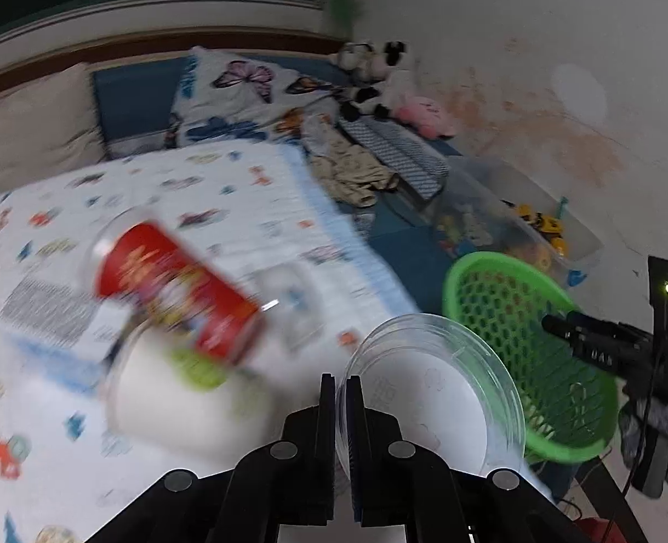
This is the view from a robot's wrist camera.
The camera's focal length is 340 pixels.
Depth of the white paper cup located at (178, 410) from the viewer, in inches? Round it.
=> 6 inches
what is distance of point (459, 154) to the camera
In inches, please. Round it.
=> 42 inches
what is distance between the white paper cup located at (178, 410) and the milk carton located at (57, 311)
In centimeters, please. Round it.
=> 10 centimeters
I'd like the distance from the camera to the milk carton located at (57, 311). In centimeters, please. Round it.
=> 15 centimeters
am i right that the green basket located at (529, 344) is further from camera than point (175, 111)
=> no
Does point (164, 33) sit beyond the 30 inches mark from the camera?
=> yes
